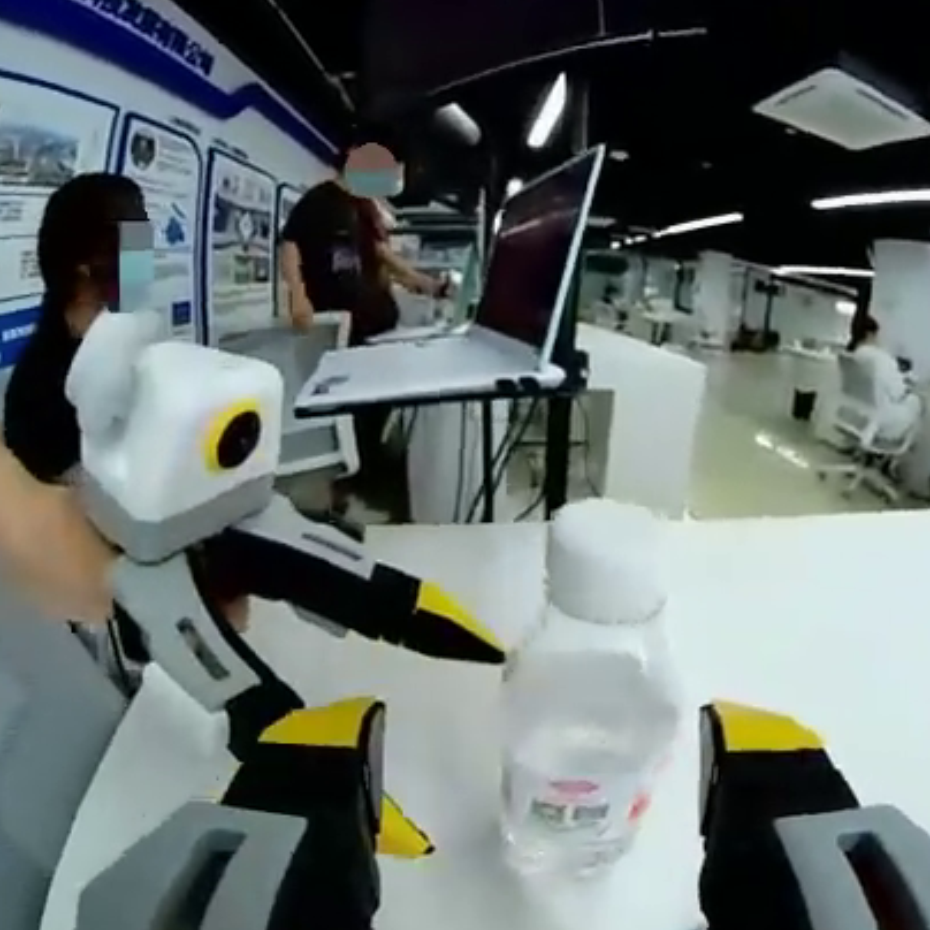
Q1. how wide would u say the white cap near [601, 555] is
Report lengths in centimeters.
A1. About 2.8 centimeters.

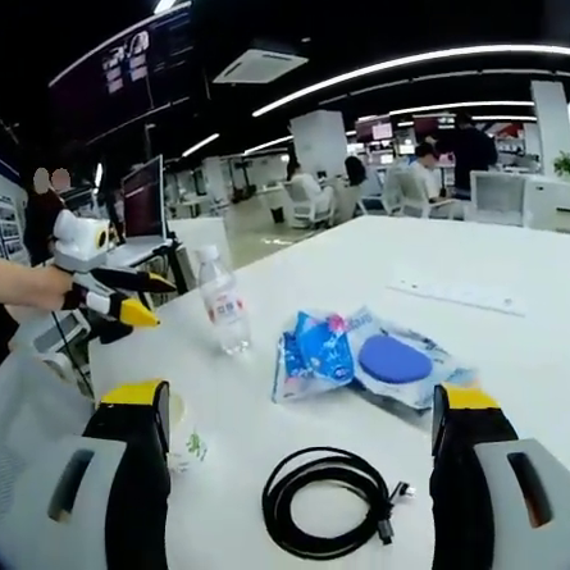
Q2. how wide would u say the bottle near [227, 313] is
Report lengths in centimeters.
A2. About 5.2 centimeters.

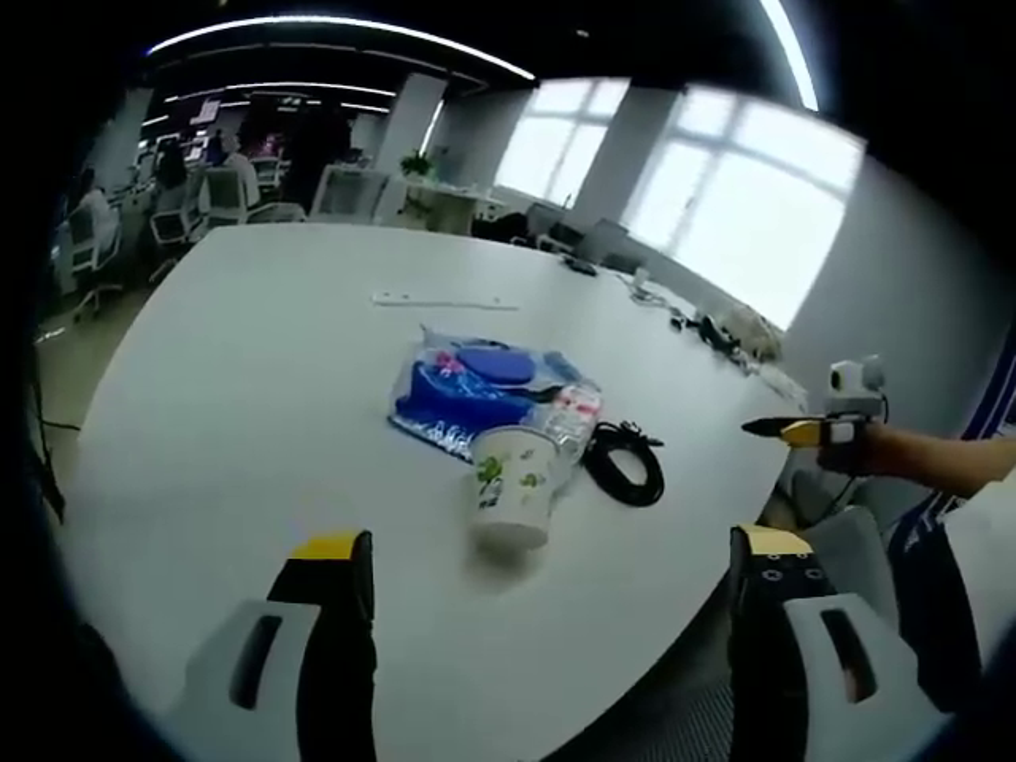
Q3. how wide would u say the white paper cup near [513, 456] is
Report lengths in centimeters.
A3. About 5.5 centimeters.

